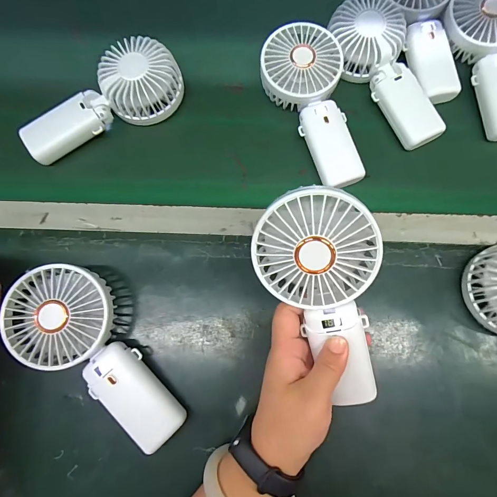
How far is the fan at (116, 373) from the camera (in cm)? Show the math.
Opposite edges: (9, 289), (186, 418)
Physical size ~ 19.5 cm
Apparent size = sqrt((186 - 9)**2 + (418 - 289)**2) = 219 px
Focal length ~ 330 px
Depth = focal length * physical size / apparent size = 330 * 19.5 / 219 = 29.4 cm
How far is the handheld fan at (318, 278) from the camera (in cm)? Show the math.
Opposite edges: (335, 188), (335, 406)
Physical size ~ 17.2 cm
Apparent size = 406 - 188 = 218 px
Depth = focal length * physical size / apparent size = 330 * 17.2 / 218 = 26.0 cm
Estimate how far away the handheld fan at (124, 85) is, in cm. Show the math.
Opposite edges: (21, 140), (176, 63)
Physical size ~ 19.1 cm
Apparent size = sqrt((176 - 21)**2 + (140 - 63)**2) = 173 px
Depth = focal length * physical size / apparent size = 330 * 19.1 / 173 = 36.4 cm
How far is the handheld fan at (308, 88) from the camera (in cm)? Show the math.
Opposite edges: (297, 21), (329, 186)
Physical size ~ 18.3 cm
Apparent size = sqrt((329 - 297)**2 + (186 - 21)**2) = 168 px
Depth = focal length * physical size / apparent size = 330 * 18.3 / 168 = 35.9 cm
